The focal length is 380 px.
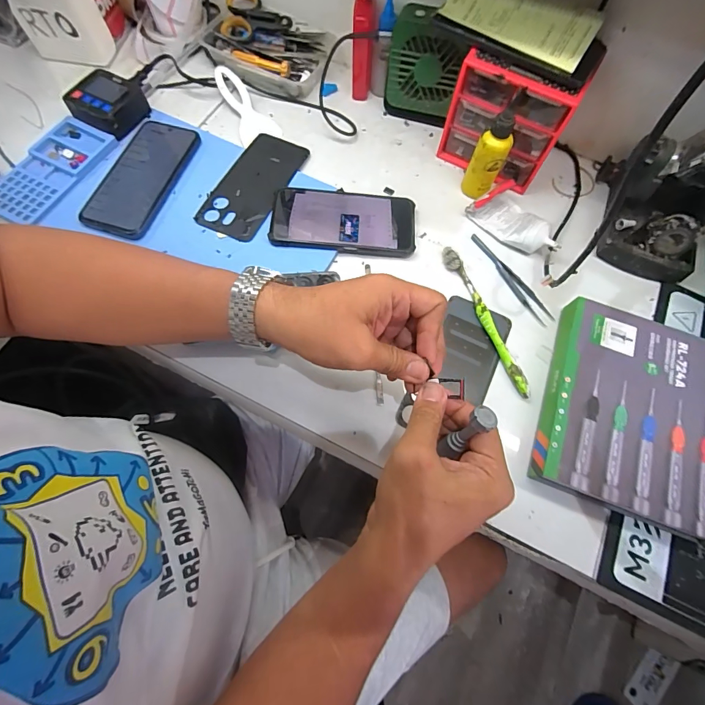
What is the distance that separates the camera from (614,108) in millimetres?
457

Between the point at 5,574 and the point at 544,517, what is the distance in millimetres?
381

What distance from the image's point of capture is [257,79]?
509 mm

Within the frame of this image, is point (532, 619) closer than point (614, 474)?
No

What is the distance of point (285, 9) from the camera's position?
0.53m

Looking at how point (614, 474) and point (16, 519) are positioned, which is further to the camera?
point (614, 474)

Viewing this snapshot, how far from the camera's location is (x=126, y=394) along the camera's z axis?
1.461ft

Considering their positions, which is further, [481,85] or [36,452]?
[481,85]

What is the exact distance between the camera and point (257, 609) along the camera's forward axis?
0.40 m

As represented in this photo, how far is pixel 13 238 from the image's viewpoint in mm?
285

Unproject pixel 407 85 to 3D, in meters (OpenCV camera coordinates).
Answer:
(0.070, -0.335, 0.478)

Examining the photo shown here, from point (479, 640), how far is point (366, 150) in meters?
1.17

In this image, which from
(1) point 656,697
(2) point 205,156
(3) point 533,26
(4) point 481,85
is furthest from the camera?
(1) point 656,697

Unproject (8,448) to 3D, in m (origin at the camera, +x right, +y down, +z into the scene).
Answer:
(-0.206, 0.057, 0.228)

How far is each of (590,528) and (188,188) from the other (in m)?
0.55

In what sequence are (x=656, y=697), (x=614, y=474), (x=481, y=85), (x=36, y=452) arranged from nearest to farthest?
(x=36, y=452), (x=614, y=474), (x=481, y=85), (x=656, y=697)

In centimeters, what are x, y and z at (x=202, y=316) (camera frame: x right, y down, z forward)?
(-11.4, -2.8, 29.0)

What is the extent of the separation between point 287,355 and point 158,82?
1.435 ft

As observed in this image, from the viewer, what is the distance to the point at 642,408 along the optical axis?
0.35m

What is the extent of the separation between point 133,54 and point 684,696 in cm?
177.7

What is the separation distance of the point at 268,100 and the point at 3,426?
1.624ft

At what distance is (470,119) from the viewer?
46.2cm

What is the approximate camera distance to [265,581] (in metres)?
0.44
